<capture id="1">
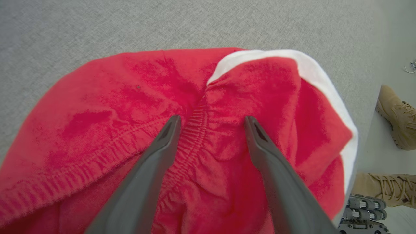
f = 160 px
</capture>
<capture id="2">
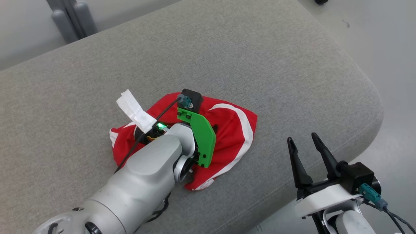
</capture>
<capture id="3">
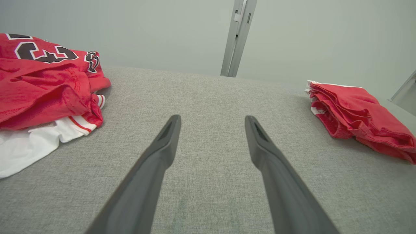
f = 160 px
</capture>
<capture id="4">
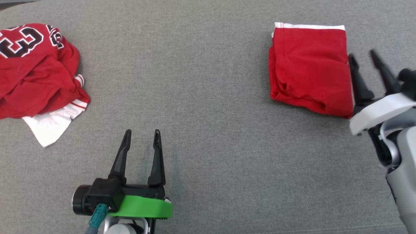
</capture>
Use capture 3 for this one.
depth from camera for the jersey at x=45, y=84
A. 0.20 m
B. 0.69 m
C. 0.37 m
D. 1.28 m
A

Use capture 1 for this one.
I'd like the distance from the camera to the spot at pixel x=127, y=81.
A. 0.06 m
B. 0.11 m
B

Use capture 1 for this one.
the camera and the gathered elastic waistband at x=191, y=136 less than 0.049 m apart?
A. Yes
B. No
B

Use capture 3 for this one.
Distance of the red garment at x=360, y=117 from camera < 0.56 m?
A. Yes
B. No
A

